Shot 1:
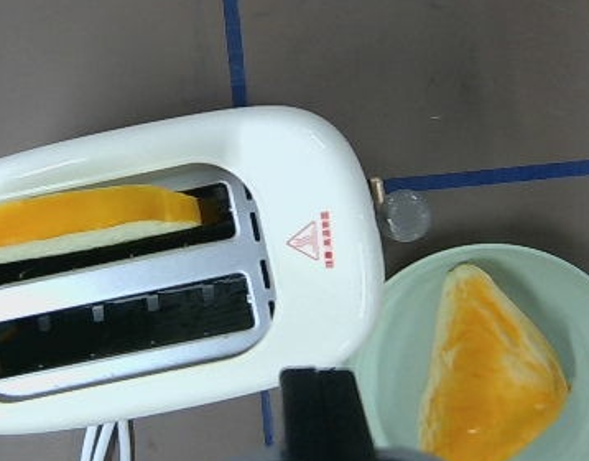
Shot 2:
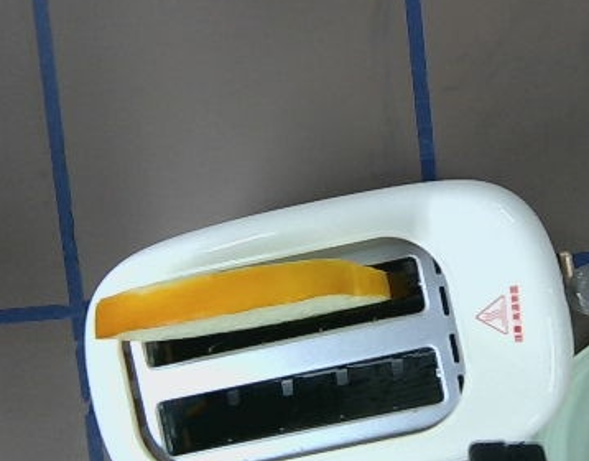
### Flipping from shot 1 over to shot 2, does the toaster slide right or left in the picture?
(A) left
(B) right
B

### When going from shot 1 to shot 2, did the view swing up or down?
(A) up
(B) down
A

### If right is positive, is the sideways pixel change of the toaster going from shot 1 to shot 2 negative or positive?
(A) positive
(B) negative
A

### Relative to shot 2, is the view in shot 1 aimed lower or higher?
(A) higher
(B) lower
B

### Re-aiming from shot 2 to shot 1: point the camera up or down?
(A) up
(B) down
B

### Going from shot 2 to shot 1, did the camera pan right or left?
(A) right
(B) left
A

